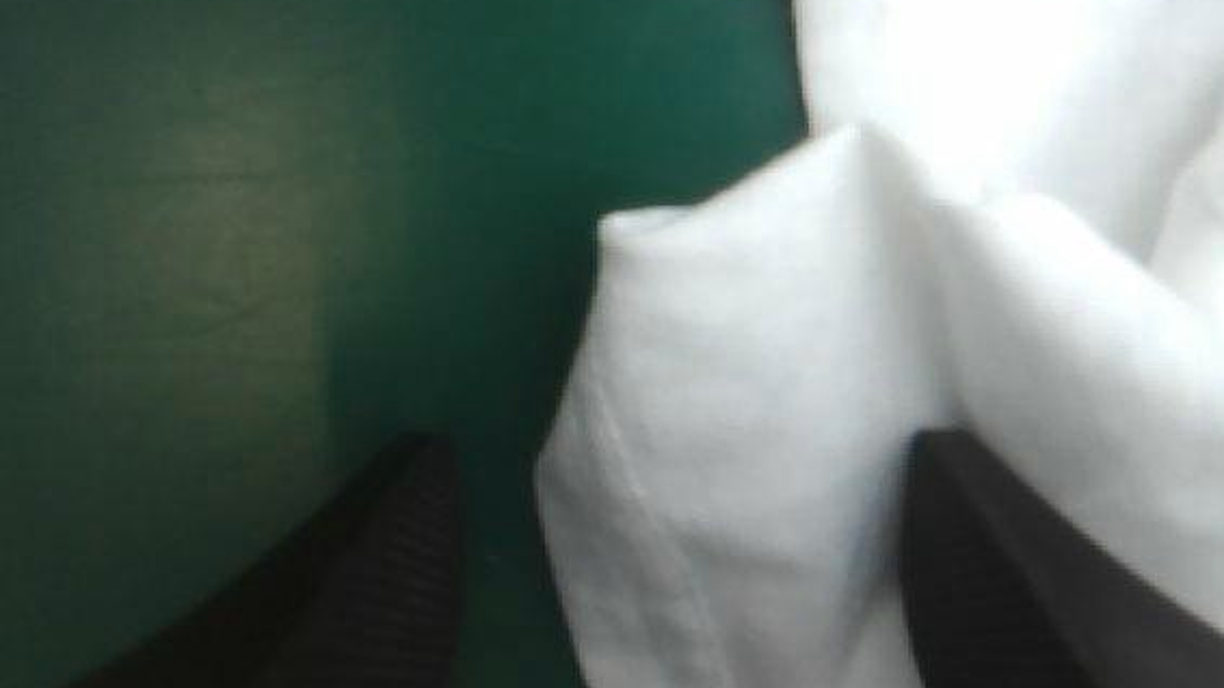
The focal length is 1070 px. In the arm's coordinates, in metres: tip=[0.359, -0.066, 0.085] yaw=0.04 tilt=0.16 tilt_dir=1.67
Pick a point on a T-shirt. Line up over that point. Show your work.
T-shirt: pixel (736, 347)
Going straight down, the gripper lands at: (697, 506)
Error right in the picture ~ 0.005 m
Error up in the picture ~ 0.021 m
Picture right, in the arm's axes = (cos(yaw), sin(yaw)) = (cos(0.04), sin(0.04)) = (0.999, 0.040)
Picture up, in the arm's axes = (-sin(yaw), cos(yaw)) = (-0.040, 0.999)
Move = error right * picture right + error up * picture up = 0.005 * (0.999, 0.040) + 0.021 * (-0.040, 0.999) = (0.004, 0.021) m
Target = tip + move = (0.359, -0.066) + (0.004, 0.021) = (0.363, -0.045) m
Length of the move = sqrt(0.004**2 + 0.021**2) = 0.021 m
Lined up to begin with (within 0.02 m)? 0.021 >= 0.02, so no
